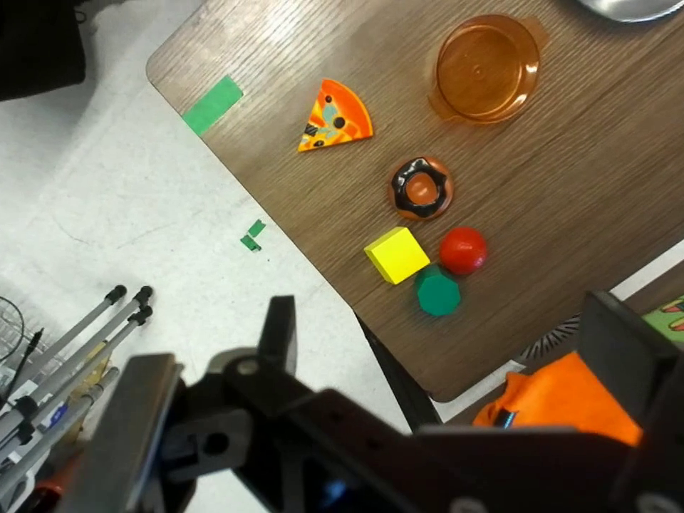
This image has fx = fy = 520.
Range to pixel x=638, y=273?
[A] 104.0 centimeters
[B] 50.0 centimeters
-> [B] 50.0 centimeters
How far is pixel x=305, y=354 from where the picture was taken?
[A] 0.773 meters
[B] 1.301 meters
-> [B] 1.301 meters
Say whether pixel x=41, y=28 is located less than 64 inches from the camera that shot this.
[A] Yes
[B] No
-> [A] Yes
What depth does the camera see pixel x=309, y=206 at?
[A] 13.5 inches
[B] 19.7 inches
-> [B] 19.7 inches
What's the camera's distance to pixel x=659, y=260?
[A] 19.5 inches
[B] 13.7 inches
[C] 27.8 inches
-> [A] 19.5 inches
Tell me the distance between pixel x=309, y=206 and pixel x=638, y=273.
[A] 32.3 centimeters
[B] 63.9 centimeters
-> [A] 32.3 centimeters
